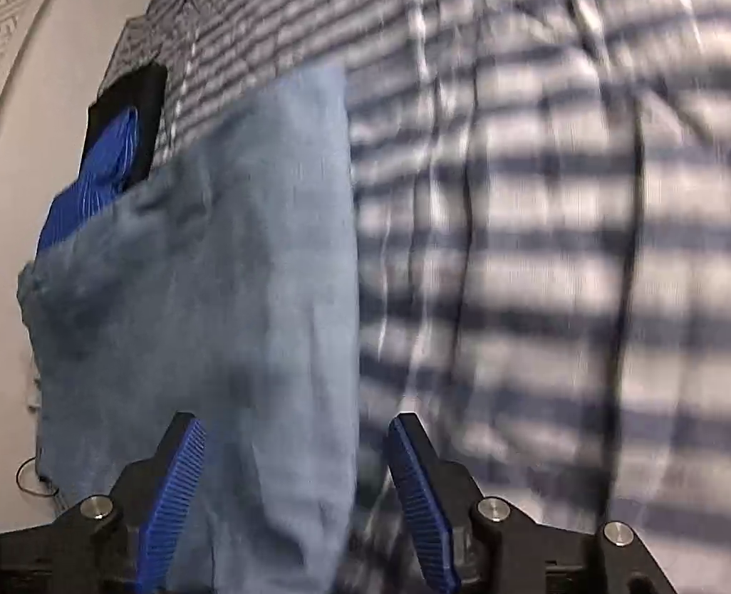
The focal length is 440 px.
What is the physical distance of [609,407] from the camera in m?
0.10

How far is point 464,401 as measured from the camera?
0.13m

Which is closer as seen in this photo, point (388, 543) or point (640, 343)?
point (640, 343)

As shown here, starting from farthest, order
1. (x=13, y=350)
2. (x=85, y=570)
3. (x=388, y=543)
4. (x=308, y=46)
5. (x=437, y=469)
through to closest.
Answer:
(x=13, y=350), (x=308, y=46), (x=388, y=543), (x=437, y=469), (x=85, y=570)

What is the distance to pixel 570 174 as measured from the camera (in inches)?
4.52

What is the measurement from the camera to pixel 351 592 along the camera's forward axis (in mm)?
135

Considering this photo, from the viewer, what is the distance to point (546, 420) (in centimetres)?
10.8

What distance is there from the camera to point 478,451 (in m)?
0.12

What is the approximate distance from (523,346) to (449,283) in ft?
0.11

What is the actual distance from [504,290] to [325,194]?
3.03 inches

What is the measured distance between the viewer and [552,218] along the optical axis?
117 millimetres

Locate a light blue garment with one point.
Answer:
(213, 315)

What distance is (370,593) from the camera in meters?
0.13

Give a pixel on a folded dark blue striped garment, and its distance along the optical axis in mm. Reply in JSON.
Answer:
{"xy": [91, 185], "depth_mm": 334}

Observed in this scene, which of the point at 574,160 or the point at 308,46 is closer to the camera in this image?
the point at 574,160

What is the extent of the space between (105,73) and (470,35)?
836 mm

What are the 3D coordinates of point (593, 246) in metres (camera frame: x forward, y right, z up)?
(0.108, 0.063, 0.014)

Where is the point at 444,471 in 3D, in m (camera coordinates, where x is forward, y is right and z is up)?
(0.088, 0.018, -0.037)

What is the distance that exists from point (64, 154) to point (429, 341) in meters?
0.81
